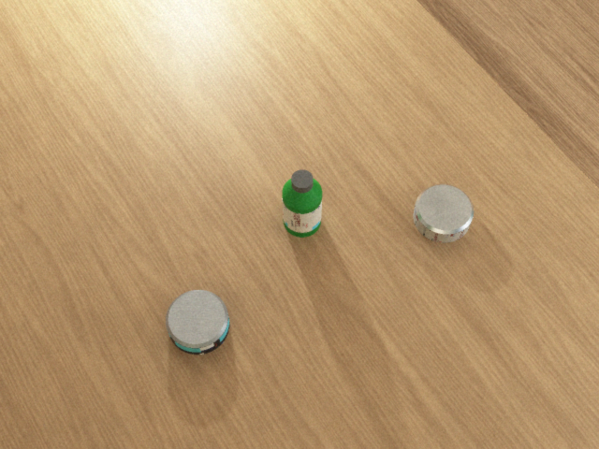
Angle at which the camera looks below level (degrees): 61
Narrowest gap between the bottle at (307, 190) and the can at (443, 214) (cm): 13.7
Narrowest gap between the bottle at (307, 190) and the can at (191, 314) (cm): 15.0
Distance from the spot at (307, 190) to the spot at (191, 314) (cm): 23.1
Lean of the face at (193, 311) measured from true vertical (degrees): 90
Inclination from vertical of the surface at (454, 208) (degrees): 90
